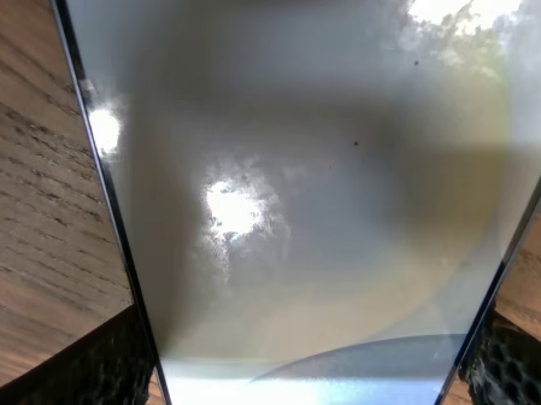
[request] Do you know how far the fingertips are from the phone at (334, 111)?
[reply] 54mm.
